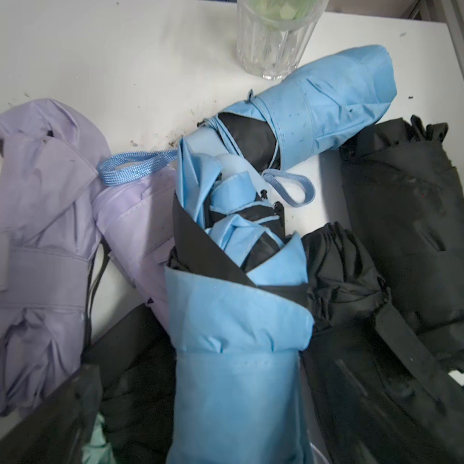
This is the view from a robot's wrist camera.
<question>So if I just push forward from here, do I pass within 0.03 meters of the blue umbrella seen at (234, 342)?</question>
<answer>yep</answer>
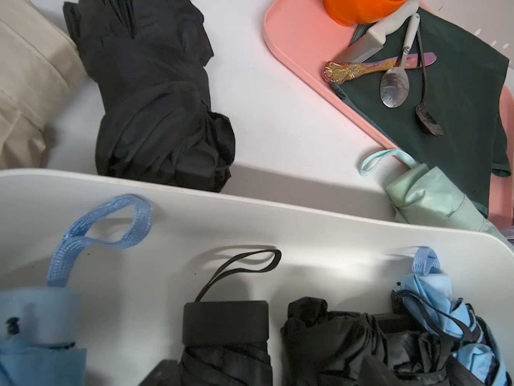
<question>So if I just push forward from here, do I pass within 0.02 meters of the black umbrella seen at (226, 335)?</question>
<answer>nope</answer>
